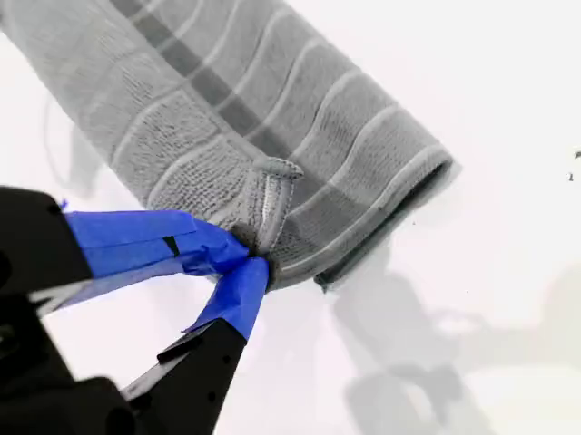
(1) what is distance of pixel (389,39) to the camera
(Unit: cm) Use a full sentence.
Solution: The range from the camera to pixel (389,39) is 18.1 centimetres.
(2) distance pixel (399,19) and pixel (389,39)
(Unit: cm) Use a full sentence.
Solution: Between pixel (399,19) and pixel (389,39), the distance is 0.9 centimetres.
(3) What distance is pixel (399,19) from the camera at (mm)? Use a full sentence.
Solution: In this image, the depth of pixel (399,19) is roughly 179 millimetres.
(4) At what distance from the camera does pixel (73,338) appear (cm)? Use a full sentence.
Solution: Pixel (73,338) sits 31.7 centimetres from the camera.
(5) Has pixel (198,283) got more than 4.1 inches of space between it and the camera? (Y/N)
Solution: Y
